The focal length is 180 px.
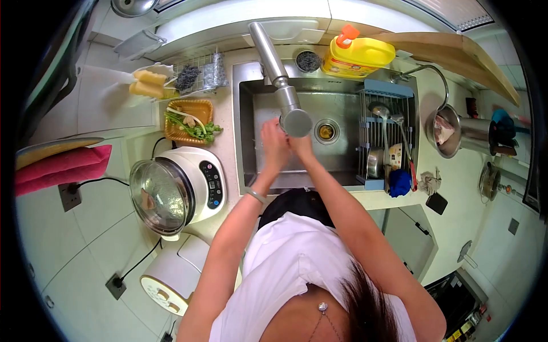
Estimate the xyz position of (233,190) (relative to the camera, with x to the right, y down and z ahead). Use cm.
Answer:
(-17.0, 3.4, 57.6)

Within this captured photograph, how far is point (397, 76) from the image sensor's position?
0.42 metres

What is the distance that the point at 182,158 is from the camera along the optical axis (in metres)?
0.48

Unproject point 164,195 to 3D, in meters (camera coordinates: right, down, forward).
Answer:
(-0.382, 0.049, 0.471)

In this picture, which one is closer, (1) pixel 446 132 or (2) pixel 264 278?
(2) pixel 264 278

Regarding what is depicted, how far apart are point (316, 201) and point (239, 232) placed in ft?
0.70

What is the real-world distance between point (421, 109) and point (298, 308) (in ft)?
2.42

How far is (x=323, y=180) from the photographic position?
1.323ft

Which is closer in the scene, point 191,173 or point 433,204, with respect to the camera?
point 191,173

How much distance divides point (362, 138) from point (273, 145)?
1.123 feet

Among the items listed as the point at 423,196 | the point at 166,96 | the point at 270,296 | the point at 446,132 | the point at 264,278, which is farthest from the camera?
the point at 423,196

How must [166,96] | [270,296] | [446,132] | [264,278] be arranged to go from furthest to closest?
[446,132] → [166,96] → [264,278] → [270,296]

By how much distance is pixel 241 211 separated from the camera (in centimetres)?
37.5

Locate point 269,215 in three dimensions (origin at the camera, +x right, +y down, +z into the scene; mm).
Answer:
(-38, 95, 470)

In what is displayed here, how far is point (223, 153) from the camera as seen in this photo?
1.771 feet

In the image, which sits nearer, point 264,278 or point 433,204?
point 264,278

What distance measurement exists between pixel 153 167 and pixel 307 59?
575mm

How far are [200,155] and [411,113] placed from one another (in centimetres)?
76.9

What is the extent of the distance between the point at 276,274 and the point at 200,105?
20.87 inches

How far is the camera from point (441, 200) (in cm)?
56.7

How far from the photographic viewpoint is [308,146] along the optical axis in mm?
424

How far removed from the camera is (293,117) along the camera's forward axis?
15.6cm

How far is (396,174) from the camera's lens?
48.9 cm
